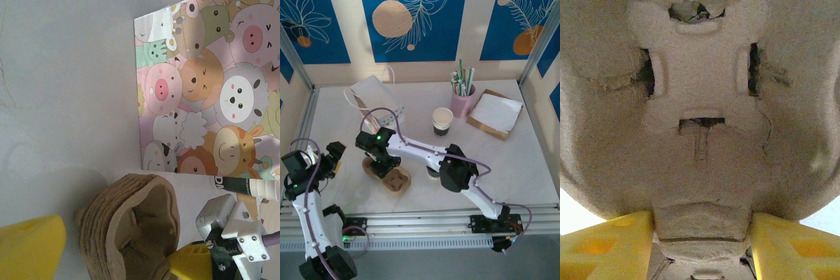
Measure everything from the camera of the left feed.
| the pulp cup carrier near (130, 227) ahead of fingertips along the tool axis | 11.9 cm. |
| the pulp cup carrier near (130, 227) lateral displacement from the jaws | Left 5.1 cm. |
